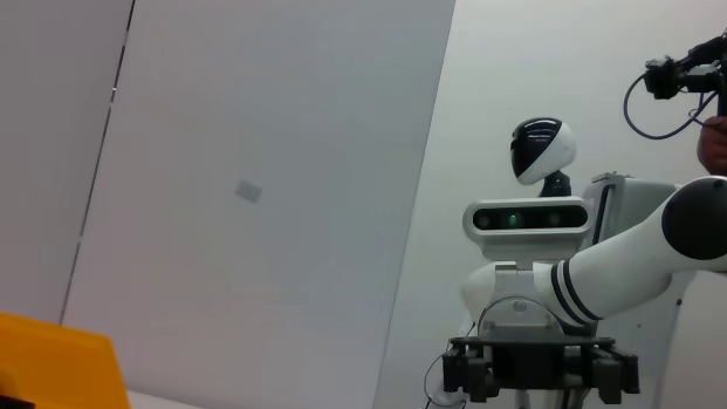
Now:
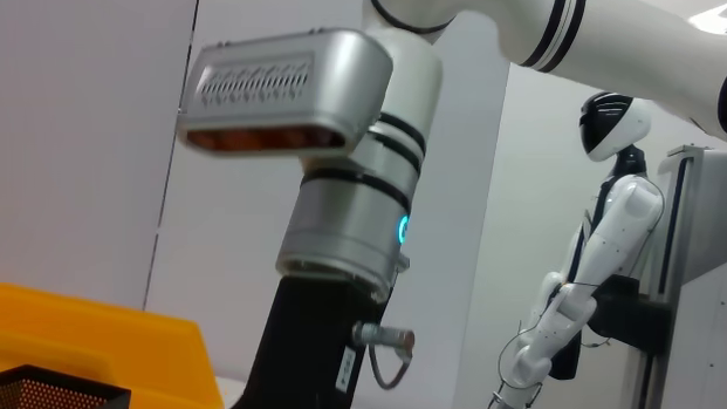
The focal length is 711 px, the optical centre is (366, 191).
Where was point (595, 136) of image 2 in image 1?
[524, 161]
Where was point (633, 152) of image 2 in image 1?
[560, 178]
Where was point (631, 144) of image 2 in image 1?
[558, 170]
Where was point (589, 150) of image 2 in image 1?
[518, 174]
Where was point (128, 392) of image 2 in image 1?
[32, 405]
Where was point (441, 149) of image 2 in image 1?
[368, 170]
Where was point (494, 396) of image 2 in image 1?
out of view
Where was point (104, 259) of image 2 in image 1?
[20, 269]
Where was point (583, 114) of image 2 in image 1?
[514, 139]
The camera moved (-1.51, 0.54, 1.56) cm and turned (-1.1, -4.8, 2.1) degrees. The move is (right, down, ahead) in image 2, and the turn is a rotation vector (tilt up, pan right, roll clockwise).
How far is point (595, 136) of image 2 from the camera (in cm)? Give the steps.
In image 1: (524, 161)
Lens distortion: small
With the camera's turn undone = (524, 161) rotated by (1.1, 4.8, -2.1) degrees = (587, 139)
Parallax in x = 587 − 595 = -8 px, too small to triangulate
Depth ≈ 209.2 cm
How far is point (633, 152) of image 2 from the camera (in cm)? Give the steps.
In image 1: (560, 178)
Lens distortion: small
With the camera's turn undone = (560, 178) rotated by (1.1, 4.8, -2.1) degrees = (625, 155)
Parallax in x = 625 − 633 = -8 px, too small to triangulate
Depth ≈ 211.0 cm
